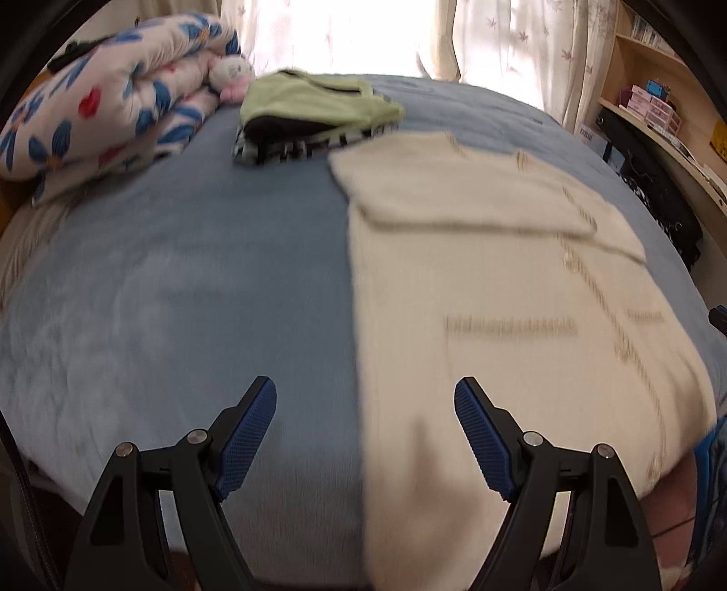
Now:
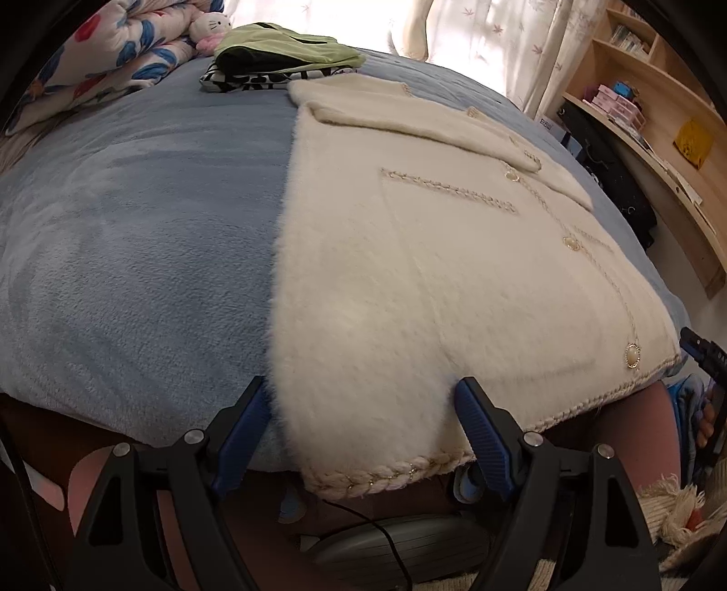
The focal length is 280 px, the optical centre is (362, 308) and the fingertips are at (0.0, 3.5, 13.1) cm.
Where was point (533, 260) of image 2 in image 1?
[580, 404]
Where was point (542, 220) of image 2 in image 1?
[598, 329]
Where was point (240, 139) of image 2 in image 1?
[292, 267]
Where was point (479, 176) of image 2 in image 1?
[540, 282]
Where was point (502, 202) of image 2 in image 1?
[562, 321]
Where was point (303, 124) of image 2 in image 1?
[357, 240]
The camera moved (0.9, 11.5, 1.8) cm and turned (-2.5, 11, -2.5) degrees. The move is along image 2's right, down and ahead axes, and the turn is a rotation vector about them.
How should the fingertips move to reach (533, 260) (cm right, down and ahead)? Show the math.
Same point in image 1: (580, 404)
Lens distortion: too large to triangulate
Depth ≈ 18.3 cm
Right of the camera ≈ 13.1 cm
Down from the camera ≈ -3.7 cm
Offset = (right, down, depth) − fingertips = (13.1, -3.7, 18.3) − (0.0, 3.5, 13.1) = (13.1, -7.2, 5.2) cm
Would the fingertips close on that exact spot? no
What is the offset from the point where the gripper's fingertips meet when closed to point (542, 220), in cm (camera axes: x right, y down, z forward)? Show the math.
Same point in image 1: (598, 329)
Lens distortion: too large to triangulate
Depth ≈ 24.4 cm
Right of the camera ≈ 19.3 cm
Down from the camera ≈ -9.4 cm
Offset = (right, down, depth) − fingertips = (19.3, -9.4, 24.4) − (0.0, 3.5, 13.1) = (19.3, -12.9, 11.3) cm
Would the fingertips close on that exact spot? no
